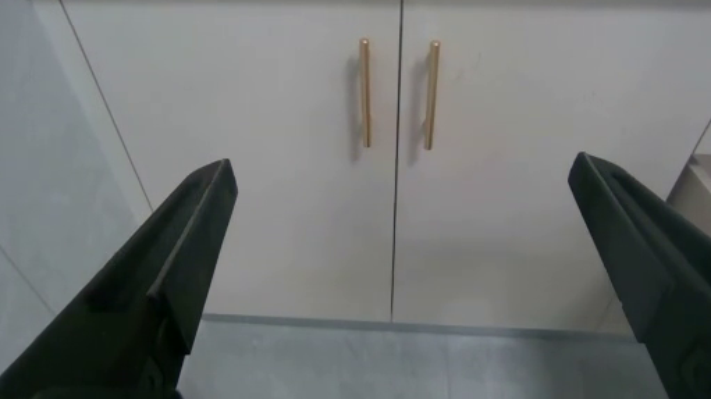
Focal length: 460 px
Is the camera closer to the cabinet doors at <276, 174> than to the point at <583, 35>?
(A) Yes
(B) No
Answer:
B
